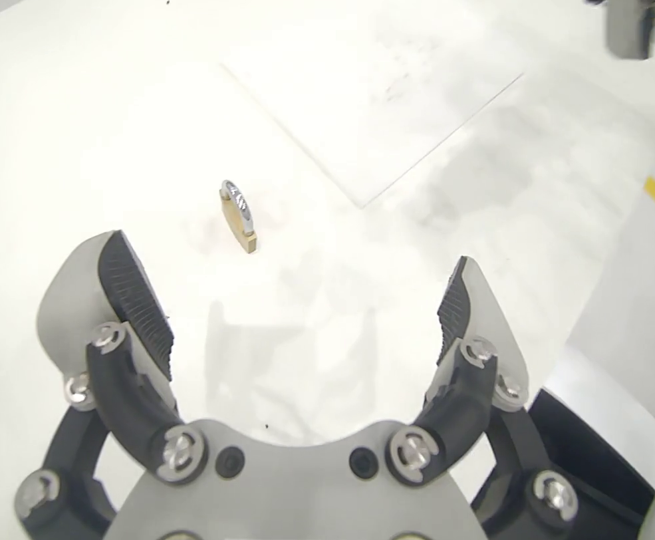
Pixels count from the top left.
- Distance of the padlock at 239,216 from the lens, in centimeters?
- 21.1 centimeters
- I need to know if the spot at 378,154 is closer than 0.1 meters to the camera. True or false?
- false
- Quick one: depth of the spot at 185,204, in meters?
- 0.242 meters
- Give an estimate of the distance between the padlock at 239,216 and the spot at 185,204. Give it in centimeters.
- 6.4 centimeters
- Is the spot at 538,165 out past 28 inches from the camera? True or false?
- false
